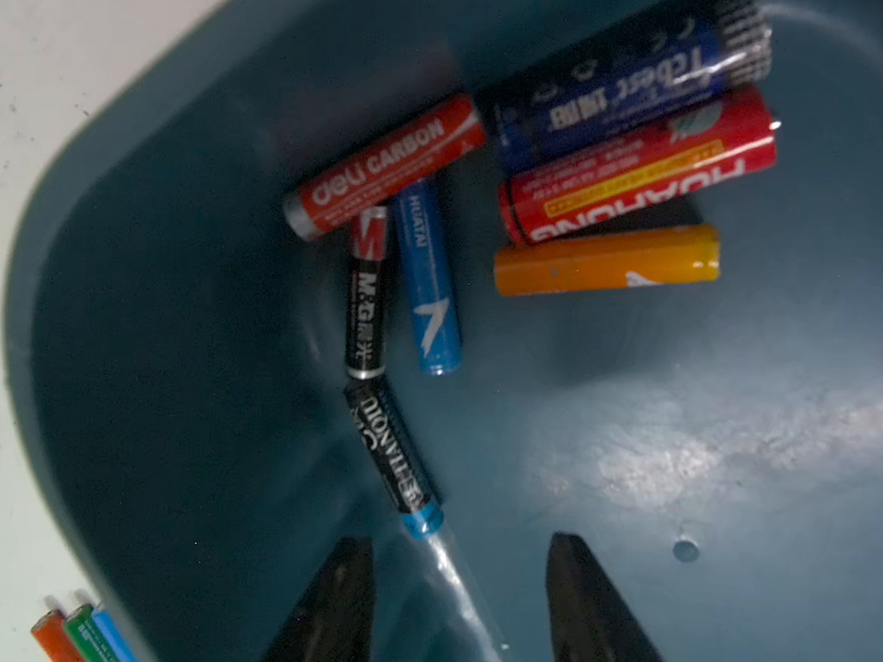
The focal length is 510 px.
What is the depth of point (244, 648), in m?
0.10
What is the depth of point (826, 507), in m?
0.11
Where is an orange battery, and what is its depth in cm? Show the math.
Location: (654, 255)
Edge pixels: (495, 269), (719, 252)
Apparent size = √((719 − 495)² + (269 − 252)²) = 225 px
Actual size ≈ 4.3 cm
Distance from the camera = focal length × actual size ÷ apparent size = 510 × 4.3 ÷ 225 = 9.7 cm
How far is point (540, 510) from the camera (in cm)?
13.3
